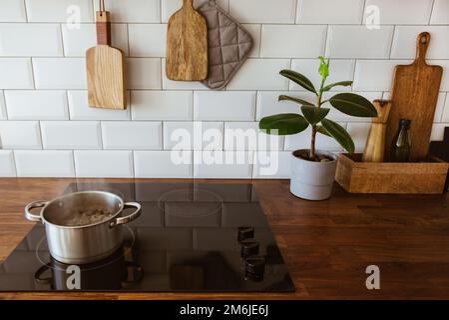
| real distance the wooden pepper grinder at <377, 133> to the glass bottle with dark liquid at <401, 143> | 0.08 m |
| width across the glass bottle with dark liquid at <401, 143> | 0.05 m |
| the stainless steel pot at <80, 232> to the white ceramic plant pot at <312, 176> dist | 0.65 m |
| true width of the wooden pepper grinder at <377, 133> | 0.05 m |
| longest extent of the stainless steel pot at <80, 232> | 0.26 m |
